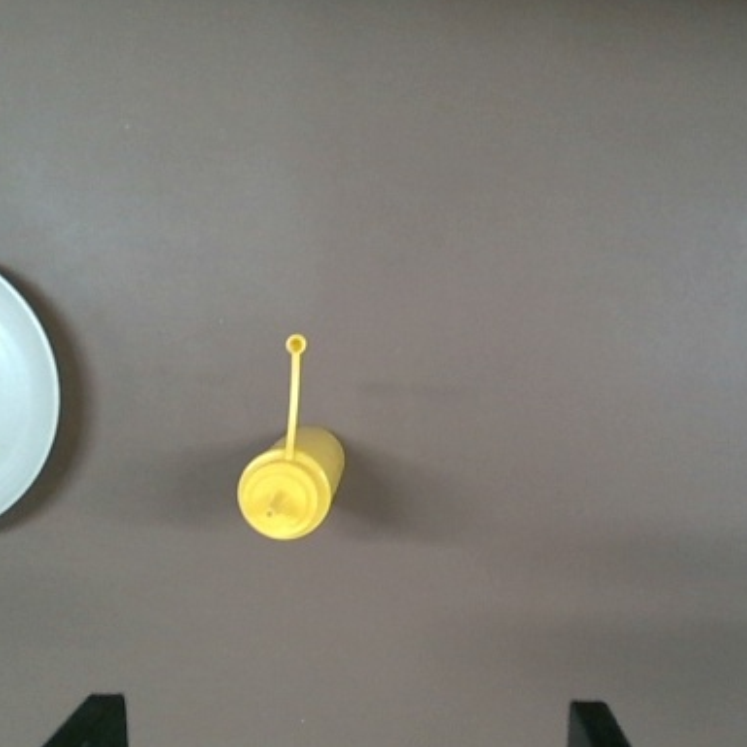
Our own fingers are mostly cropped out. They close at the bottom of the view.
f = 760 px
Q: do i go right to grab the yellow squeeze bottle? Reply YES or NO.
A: NO
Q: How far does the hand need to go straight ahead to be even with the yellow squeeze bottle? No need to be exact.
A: 215 mm
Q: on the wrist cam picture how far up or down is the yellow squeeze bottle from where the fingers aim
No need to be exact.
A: 13 mm up
